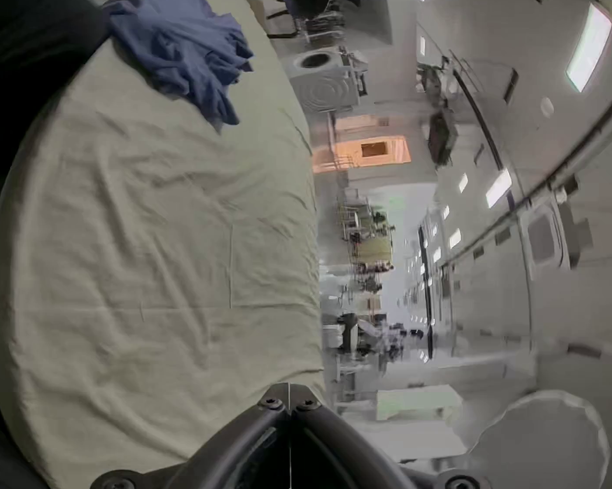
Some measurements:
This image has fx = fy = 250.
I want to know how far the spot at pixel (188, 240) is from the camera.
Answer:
0.380 m
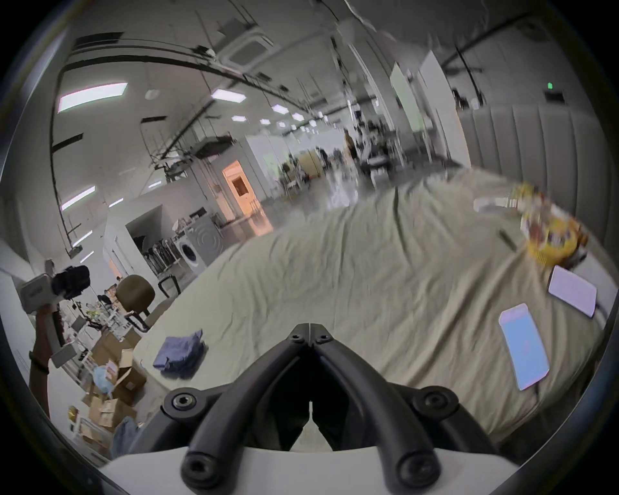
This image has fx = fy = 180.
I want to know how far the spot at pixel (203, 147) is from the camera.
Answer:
5.445 m
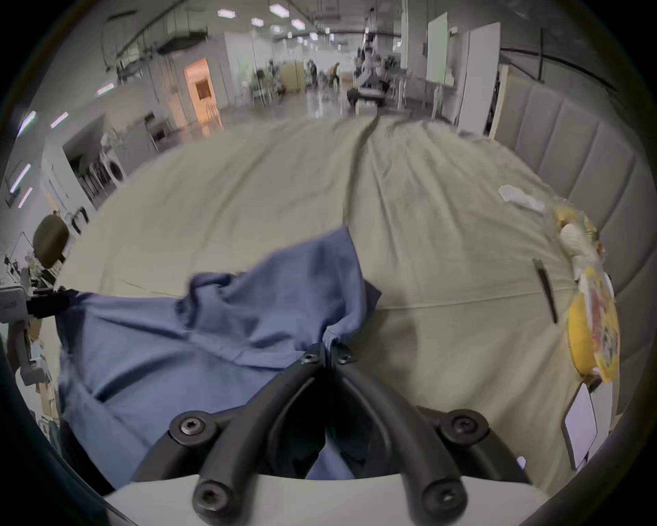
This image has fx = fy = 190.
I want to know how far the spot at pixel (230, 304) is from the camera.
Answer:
0.169 m
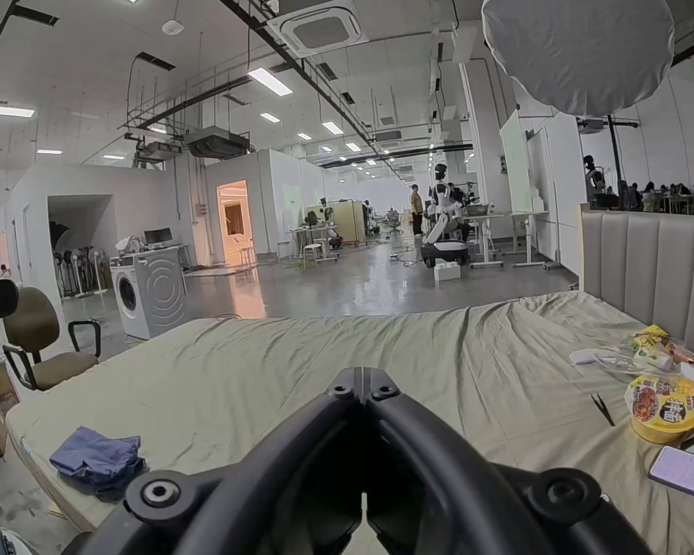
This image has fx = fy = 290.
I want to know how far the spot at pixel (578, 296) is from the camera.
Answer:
0.961 m
